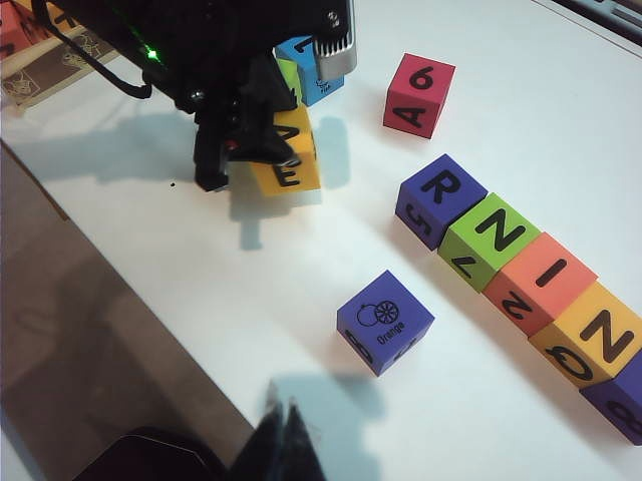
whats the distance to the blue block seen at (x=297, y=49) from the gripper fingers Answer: approximately 42.0cm
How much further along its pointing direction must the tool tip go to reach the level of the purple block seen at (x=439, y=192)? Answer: approximately 27.8cm
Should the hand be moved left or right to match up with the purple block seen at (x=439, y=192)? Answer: right
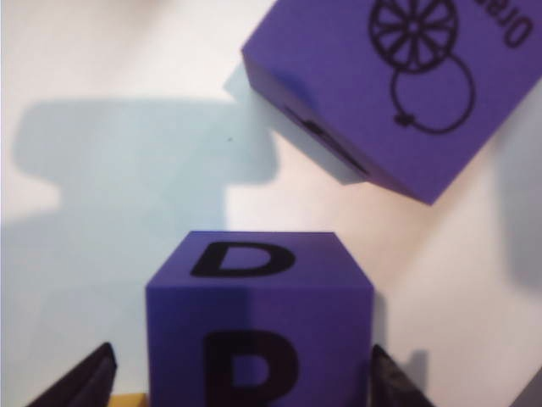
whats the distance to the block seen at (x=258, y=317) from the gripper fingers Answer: approximately 1.7cm
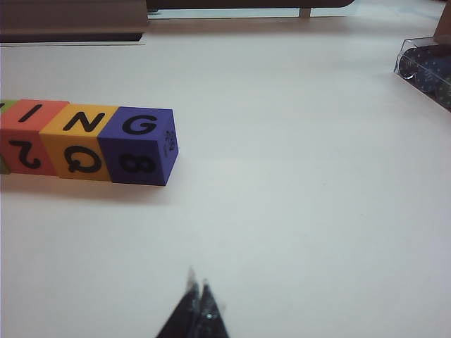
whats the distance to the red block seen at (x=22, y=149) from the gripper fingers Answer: approximately 26.6cm
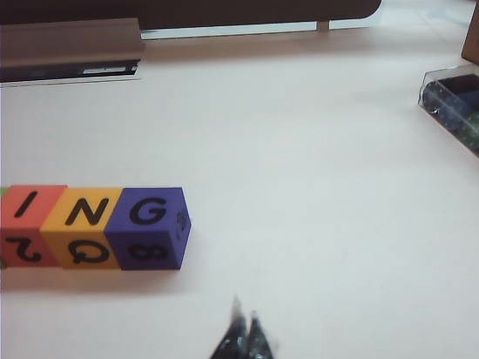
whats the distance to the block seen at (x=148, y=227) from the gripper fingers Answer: approximately 24.0cm
